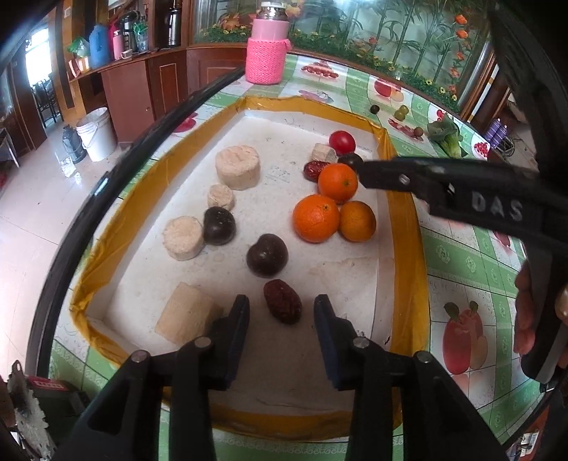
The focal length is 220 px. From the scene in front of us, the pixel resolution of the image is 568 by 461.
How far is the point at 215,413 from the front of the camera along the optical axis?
2.78 inches

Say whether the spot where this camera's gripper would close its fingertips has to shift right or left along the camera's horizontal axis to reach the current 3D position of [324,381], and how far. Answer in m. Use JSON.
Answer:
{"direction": "right", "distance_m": 0.027}

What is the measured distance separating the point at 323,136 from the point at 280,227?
0.161 meters

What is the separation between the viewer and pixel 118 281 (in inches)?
4.72

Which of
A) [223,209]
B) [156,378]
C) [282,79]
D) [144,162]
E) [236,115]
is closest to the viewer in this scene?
[156,378]

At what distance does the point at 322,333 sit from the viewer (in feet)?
0.303

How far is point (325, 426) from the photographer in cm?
7.2

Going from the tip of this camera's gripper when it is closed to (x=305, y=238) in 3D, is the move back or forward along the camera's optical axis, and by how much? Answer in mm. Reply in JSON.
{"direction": "forward", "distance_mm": 26}

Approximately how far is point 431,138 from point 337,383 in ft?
1.671

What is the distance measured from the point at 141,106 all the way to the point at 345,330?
5.123 feet

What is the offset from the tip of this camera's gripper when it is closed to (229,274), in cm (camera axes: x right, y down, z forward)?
(-3.4, -1.5, 1.1)

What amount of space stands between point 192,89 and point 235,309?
1.476 m

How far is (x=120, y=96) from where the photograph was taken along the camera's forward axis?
871 mm

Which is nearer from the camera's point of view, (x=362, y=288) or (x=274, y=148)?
(x=362, y=288)

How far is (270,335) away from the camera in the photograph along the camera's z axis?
0.124 m

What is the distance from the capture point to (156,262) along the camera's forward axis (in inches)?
5.33

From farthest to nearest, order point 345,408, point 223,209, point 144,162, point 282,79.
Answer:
point 282,79
point 144,162
point 223,209
point 345,408

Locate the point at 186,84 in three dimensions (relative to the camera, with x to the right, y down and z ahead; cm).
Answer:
(-58.7, -99.9, 99.6)

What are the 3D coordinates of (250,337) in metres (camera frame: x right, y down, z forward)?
(-0.018, 0.056, 0.122)

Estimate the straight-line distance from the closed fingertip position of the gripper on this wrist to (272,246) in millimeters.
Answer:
34

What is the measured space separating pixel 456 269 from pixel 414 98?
0.521 m

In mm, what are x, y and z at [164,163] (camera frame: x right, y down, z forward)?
(-88, -62, 141)

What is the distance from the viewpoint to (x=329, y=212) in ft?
0.482

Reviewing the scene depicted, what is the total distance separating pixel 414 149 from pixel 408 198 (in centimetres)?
24.0

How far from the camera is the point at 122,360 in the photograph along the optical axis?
0.242ft

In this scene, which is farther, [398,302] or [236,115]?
[236,115]

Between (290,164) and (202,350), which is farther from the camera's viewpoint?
(290,164)
